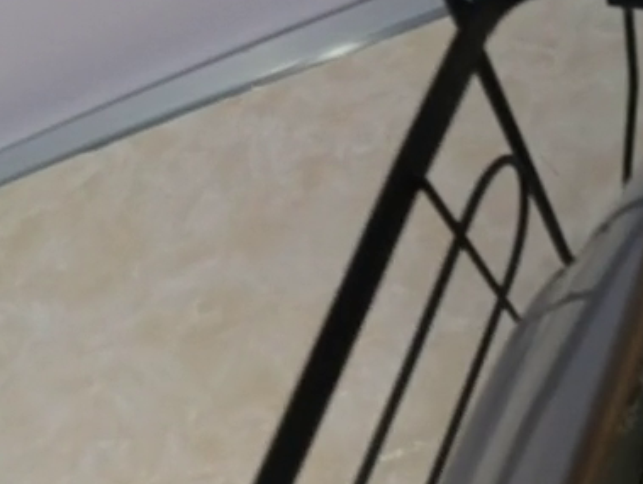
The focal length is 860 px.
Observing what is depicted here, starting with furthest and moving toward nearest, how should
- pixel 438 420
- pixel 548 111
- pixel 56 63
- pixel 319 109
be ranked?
1. pixel 56 63
2. pixel 319 109
3. pixel 548 111
4. pixel 438 420

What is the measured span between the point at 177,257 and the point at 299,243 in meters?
0.058

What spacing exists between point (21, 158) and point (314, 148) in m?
0.175

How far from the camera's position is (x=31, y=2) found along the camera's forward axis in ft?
1.245

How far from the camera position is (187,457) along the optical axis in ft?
1.118

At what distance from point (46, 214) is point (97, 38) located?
9.1 cm

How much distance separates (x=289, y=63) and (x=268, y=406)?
0.535ft

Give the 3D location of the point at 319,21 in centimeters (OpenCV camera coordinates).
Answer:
(-0.1, -10.6, 41.0)

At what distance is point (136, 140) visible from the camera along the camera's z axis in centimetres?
41.4

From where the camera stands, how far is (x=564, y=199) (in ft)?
1.074

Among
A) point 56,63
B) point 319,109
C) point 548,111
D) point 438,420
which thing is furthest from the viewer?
point 56,63

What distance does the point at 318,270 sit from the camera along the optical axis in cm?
35.3

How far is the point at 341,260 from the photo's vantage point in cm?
35.1

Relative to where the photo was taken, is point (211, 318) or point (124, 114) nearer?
point (211, 318)

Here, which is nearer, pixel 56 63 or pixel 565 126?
pixel 565 126

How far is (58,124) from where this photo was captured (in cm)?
45.5

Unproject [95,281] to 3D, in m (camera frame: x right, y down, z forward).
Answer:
(-0.104, 0.018, 0.391)

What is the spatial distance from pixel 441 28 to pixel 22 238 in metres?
0.226

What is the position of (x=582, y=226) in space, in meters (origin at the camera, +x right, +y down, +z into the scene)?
(0.099, -0.006, 0.320)

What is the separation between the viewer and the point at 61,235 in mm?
409

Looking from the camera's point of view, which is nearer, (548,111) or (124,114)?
(548,111)

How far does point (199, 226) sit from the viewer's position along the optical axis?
38.2cm

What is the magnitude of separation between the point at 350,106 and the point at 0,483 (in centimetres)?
22.9
